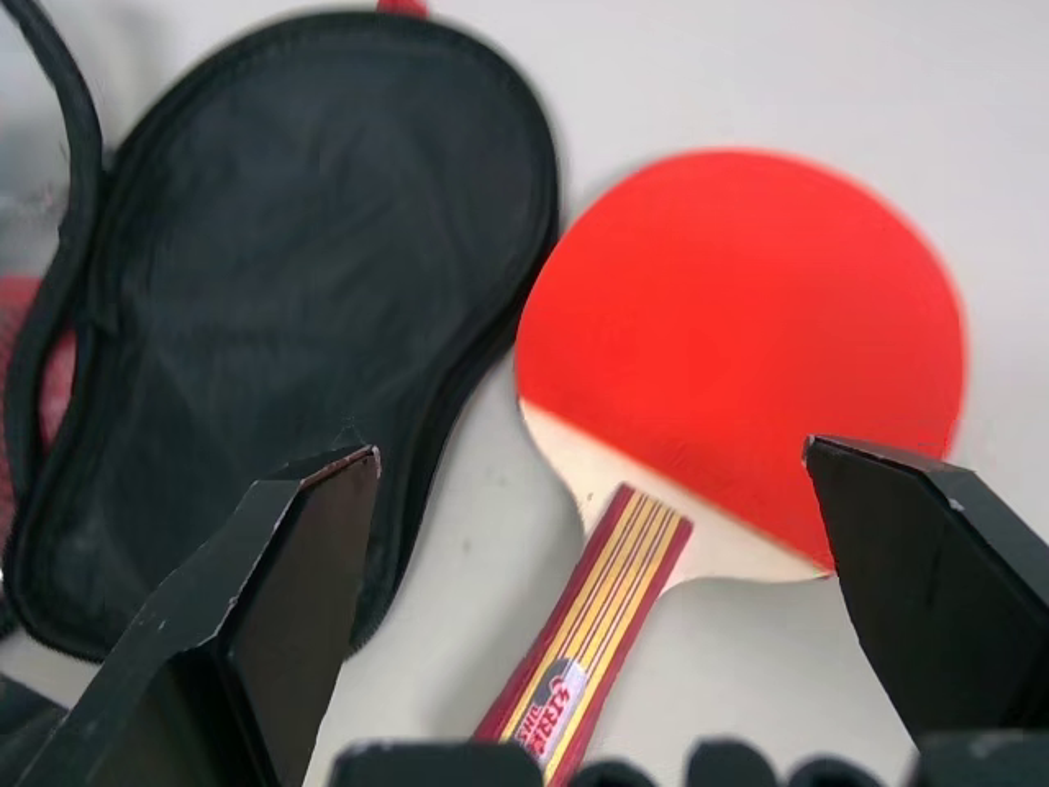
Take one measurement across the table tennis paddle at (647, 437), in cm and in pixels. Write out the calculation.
Actual span ~ 12.9 cm
Edge pixels: (522, 316), (794, 580)
Span in the image = sqrt((794 - 522)**2 + (580 - 316)**2) = 379 px
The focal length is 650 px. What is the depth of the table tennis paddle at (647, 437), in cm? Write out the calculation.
Depth = focal length * actual span / span in the image = 650 * 12.9 / 379 = 22.1 cm
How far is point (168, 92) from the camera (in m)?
0.279
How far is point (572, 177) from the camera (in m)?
0.272
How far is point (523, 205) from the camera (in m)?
0.258
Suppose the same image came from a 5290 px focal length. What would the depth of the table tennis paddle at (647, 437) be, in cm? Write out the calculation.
Depth = focal length * actual span / span in the image = 5290 * 12.9 / 379 = 180.1 cm
